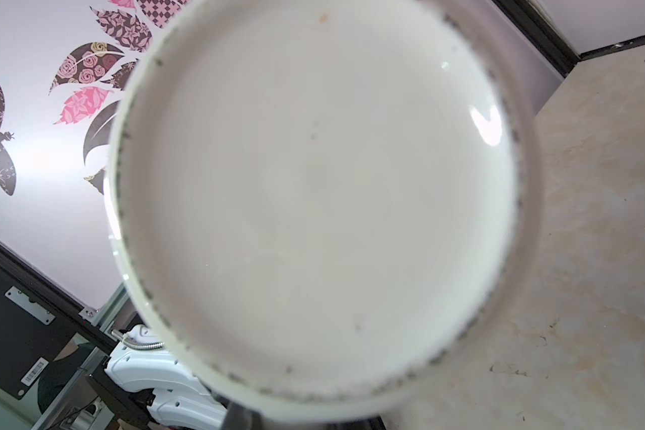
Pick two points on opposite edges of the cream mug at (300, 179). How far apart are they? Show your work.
Actual size ≈ 6.8 cm
Edge pixels: (163, 35), (463, 350)
Size in the image = √((463 − 163)² + (350 − 35)²) = 435 px
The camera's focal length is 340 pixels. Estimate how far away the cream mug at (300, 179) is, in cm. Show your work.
Depth = focal length × actual size / size in the image = 340 × 6.8 / 435 = 5.3 cm
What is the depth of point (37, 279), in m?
0.671
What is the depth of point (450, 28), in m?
0.049
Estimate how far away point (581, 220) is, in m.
0.447
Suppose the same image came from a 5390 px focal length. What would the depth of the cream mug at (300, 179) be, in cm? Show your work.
Depth = focal length × actual size / size in the image = 5390 × 6.8 / 435 = 84.3 cm
